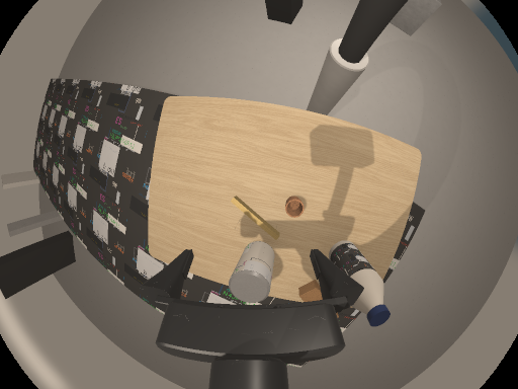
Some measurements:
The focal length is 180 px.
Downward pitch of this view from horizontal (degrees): 78 degrees
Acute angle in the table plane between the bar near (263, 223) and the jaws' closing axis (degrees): 40 degrees
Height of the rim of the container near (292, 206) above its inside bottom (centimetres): 4.3 cm
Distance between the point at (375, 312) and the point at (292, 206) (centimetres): 23.7 cm
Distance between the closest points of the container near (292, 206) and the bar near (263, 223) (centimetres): 4.7 cm
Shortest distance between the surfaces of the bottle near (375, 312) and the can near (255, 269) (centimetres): 11.5 cm
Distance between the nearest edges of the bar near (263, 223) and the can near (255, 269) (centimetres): 2.3 cm
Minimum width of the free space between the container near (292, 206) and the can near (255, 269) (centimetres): 8.2 cm
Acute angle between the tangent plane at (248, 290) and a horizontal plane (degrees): 0 degrees
